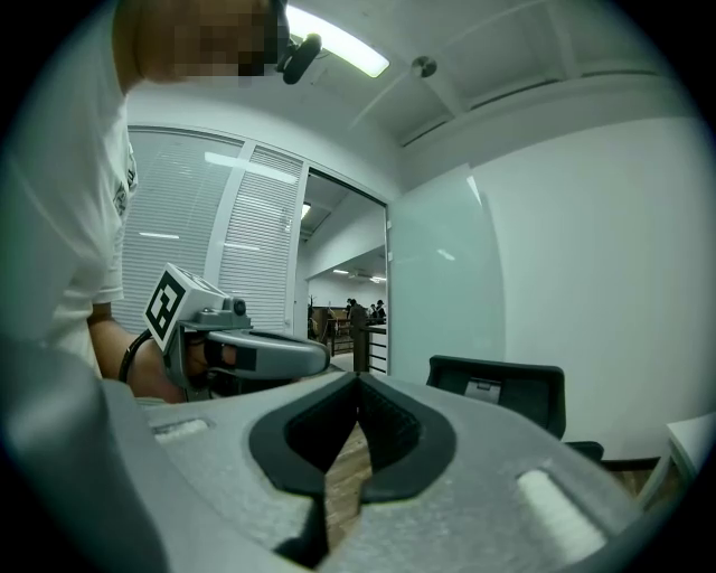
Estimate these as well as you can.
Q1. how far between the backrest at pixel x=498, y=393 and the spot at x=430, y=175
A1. Looks like 255.2 cm.

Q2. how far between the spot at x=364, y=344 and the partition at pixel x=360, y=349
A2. Looks like 11.3 cm.

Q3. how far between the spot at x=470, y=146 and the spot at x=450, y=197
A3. Looks like 118.5 cm.

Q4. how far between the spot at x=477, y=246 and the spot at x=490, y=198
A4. Looks like 61.0 cm.

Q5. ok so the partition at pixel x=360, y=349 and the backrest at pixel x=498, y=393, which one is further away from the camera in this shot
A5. That would be the partition.

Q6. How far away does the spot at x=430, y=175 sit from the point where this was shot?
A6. Looks like 196.9 cm.

